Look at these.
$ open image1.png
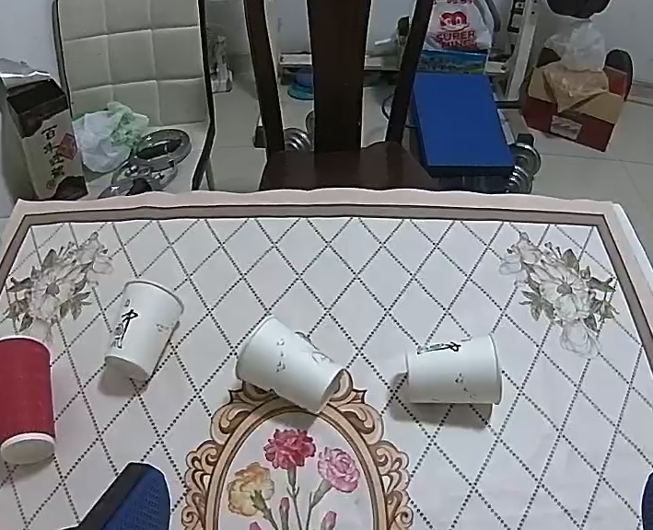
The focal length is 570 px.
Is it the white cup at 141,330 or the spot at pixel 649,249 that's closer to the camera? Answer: the white cup at 141,330
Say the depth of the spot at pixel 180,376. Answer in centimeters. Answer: 58.7 cm
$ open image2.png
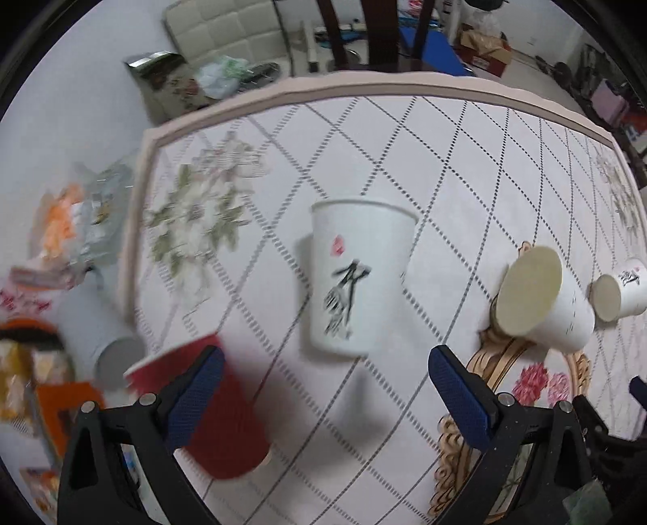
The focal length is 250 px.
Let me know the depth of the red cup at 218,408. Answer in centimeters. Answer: 14.7 cm
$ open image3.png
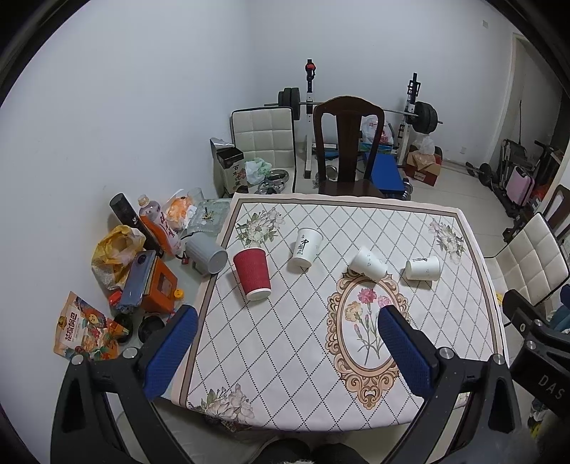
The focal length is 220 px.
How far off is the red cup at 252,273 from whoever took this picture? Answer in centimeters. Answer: 50.7 cm
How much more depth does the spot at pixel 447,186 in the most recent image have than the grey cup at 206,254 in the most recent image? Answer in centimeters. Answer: 136.6 cm
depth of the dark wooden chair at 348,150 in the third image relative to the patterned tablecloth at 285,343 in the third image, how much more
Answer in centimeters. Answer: 73.0 cm
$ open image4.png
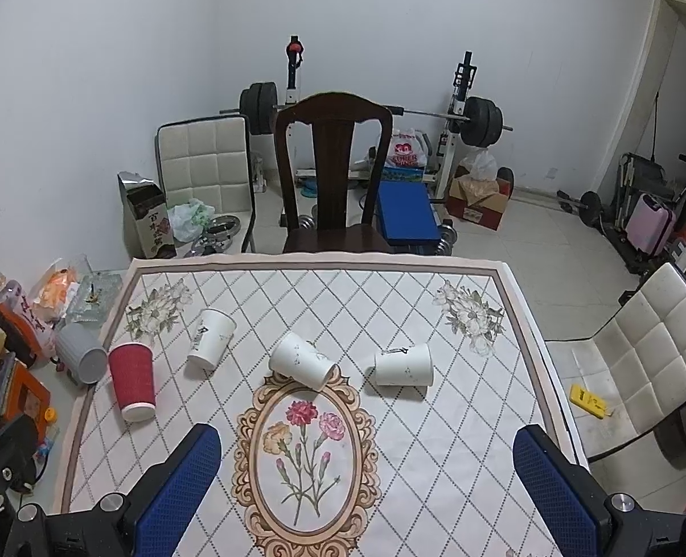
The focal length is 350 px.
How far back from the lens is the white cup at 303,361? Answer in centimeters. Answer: 51.7 cm
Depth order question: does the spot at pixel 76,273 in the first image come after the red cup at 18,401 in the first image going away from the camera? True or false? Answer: true
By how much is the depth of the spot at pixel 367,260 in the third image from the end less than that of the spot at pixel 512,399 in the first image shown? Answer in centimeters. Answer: 41.3 cm
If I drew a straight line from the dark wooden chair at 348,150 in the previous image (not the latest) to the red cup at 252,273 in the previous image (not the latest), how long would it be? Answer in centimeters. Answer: 102.6 cm
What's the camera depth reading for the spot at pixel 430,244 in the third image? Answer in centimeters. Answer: 59.6 cm
